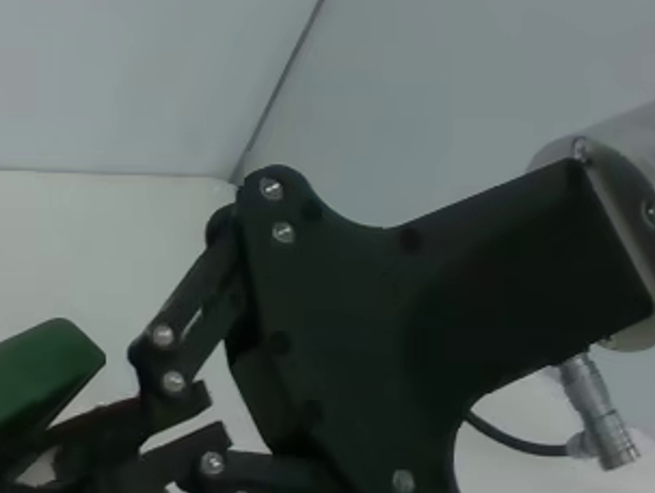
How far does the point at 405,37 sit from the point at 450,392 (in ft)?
1.976

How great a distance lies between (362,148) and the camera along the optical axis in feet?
2.883

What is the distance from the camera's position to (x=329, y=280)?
284mm

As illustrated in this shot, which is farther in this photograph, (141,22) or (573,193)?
(141,22)

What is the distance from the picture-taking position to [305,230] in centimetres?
28.6

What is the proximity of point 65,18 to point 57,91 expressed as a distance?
0.142 ft

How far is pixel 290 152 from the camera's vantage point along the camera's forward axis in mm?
896

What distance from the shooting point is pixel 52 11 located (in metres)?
0.631

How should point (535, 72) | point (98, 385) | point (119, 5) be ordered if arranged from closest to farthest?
point (98, 385), point (119, 5), point (535, 72)

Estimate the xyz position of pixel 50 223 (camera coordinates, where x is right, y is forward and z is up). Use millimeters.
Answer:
(-135, 635, 11)

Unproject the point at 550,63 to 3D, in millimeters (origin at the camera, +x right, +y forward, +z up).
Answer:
(136, 832, 112)

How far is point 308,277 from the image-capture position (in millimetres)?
283

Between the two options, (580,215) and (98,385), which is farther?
(98,385)

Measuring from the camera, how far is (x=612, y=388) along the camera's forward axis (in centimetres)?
83.7

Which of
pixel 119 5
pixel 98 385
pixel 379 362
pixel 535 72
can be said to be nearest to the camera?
pixel 379 362

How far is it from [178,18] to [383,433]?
49.9cm

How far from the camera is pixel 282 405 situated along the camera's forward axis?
0.919ft

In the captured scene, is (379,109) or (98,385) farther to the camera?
(379,109)

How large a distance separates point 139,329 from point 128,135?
21.5cm

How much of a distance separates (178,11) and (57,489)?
491mm

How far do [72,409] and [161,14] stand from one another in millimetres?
319

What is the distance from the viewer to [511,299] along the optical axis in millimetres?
295

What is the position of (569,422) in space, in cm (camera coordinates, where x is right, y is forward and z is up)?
(14.0, 77.3, -10.2)
